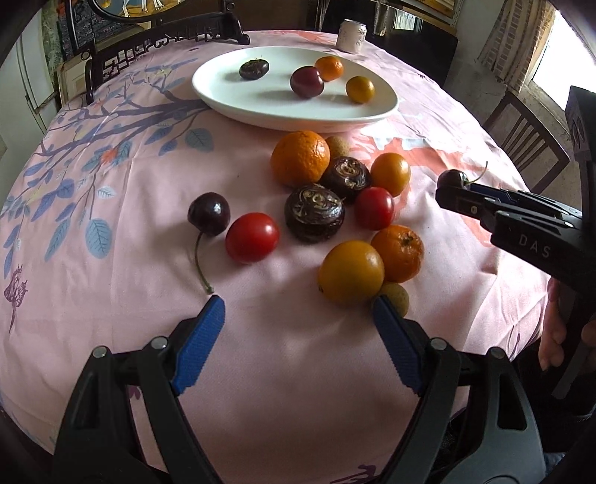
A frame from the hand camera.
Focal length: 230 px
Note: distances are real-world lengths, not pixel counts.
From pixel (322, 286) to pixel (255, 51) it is 0.361 m.
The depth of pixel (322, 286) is 0.125 m.
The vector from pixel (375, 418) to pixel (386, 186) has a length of 0.162 m.
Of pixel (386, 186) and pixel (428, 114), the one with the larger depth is pixel (428, 114).
